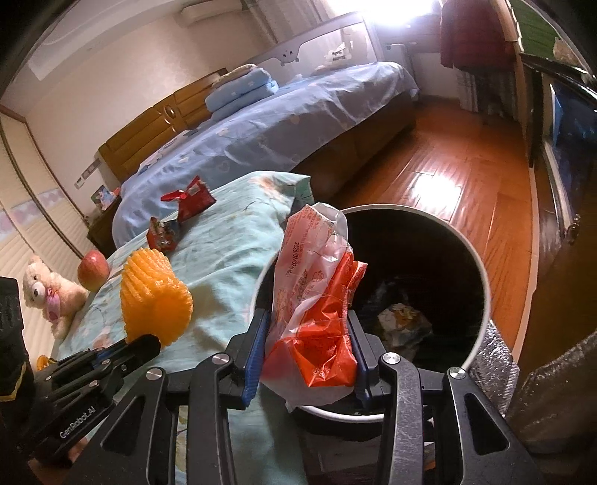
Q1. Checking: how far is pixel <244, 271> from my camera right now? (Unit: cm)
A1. 20.6 centimeters.

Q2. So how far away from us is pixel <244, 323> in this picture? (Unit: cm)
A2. 17.1 centimeters.

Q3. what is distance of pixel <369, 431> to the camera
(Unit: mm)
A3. 125 millimeters.

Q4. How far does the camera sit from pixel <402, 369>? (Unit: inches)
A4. 2.7 inches.

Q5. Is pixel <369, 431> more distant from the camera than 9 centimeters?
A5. Yes.

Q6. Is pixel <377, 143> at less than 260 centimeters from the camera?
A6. Yes.

